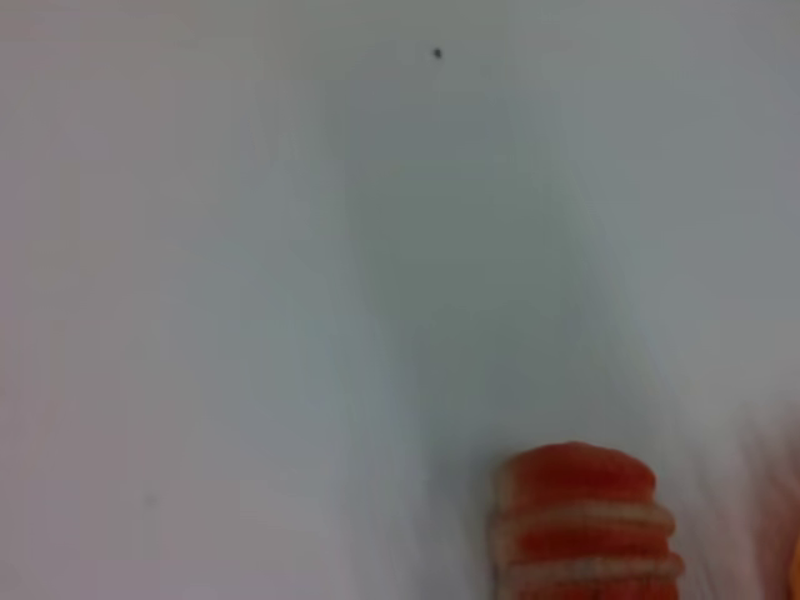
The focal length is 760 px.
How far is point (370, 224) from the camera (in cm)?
30.0
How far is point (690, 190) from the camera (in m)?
0.373
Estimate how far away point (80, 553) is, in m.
0.221
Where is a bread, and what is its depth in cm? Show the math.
Position in the image: (580, 533)
Opposite edges: (489, 521), (674, 521)
Apparent size = 674 - 489 = 185 px
Physical size: about 5.9 cm
Distance from the camera = focal length * physical size / apparent size = 760 * 5.9 / 185 = 24.2 cm
